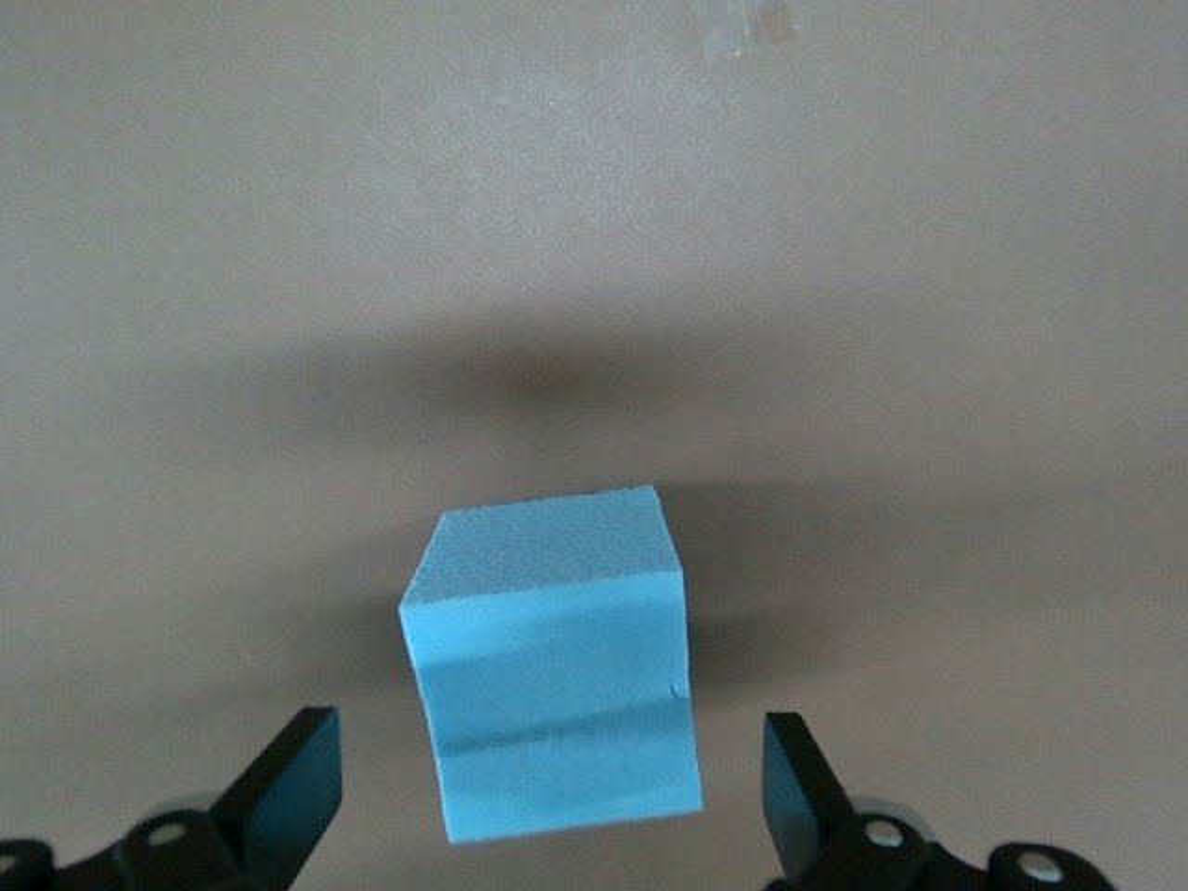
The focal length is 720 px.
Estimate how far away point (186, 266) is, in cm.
18.7
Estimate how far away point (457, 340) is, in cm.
19.6
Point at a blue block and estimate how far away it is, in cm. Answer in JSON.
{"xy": [542, 607], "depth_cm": 15.1}
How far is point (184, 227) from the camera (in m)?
0.184
